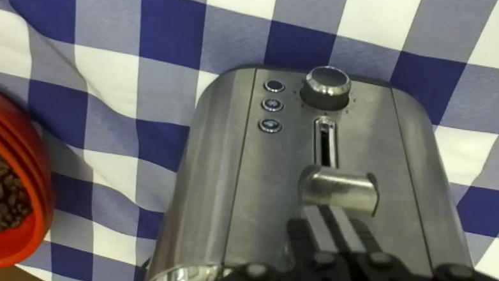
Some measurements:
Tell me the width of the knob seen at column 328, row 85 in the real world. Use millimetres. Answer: approximately 25 mm
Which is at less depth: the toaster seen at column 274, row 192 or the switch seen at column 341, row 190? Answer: the switch
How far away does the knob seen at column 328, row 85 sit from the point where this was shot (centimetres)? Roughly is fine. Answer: approximately 25 cm
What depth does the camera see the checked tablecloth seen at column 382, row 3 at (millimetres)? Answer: approximately 271 mm
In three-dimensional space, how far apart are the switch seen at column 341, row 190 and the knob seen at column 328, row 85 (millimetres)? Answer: approximately 91 mm
